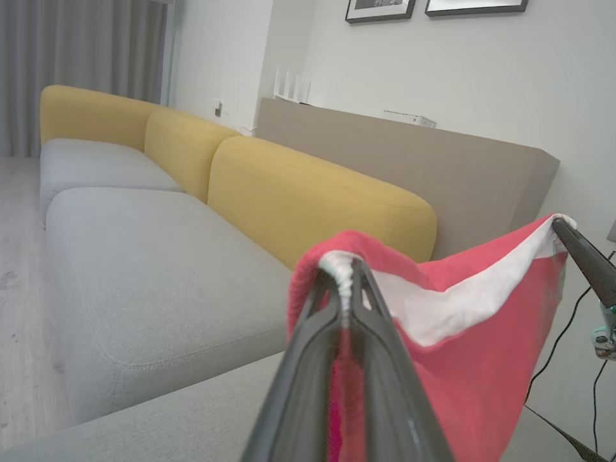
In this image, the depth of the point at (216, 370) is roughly 2.1 ft.
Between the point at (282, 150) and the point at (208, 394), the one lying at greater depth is the point at (282, 150).
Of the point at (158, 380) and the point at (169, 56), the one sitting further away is the point at (169, 56).
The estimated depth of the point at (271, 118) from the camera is 5.8 ft.
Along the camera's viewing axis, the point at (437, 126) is 4.2 ft out.
